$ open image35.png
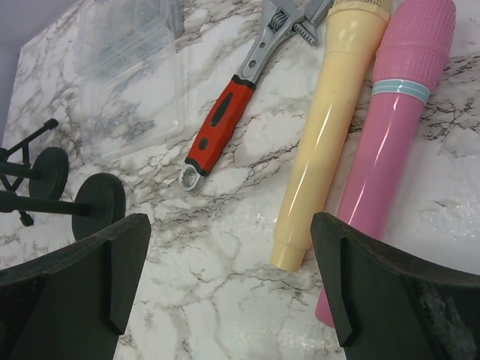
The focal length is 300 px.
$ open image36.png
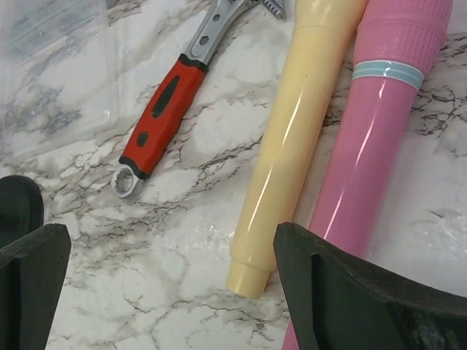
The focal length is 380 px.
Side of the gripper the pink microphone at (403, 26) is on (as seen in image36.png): right
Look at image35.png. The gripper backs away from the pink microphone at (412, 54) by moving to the left.
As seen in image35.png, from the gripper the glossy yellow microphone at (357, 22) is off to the right.
